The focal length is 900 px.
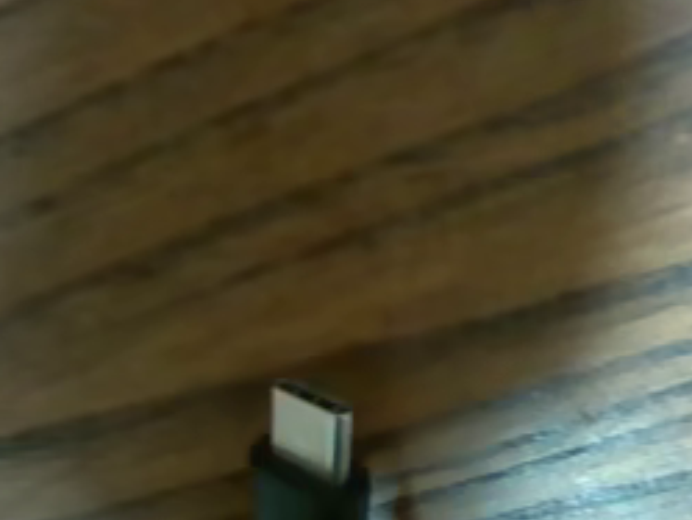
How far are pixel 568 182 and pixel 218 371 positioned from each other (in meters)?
0.037

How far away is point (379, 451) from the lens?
0.088 meters

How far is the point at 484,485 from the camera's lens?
0.294 ft

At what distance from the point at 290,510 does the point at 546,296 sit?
3.1cm

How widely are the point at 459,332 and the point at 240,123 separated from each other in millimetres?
28

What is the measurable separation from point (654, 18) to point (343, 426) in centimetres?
4.4

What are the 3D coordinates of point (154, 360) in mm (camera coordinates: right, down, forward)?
(-18, 10, 85)

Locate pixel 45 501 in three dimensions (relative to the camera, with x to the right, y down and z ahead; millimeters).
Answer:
(-31, 25, 91)

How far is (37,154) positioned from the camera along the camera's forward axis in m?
0.079

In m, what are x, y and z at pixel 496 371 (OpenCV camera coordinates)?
(0.014, 0.011, 0.085)

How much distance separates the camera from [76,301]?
0.083 m

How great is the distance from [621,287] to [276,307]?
3.2cm

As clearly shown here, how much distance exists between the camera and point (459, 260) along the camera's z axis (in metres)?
0.082

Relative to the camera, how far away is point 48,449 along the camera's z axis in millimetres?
89

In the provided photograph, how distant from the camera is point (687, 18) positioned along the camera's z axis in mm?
75

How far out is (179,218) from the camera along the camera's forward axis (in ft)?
0.265

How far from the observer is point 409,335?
8.4 centimetres
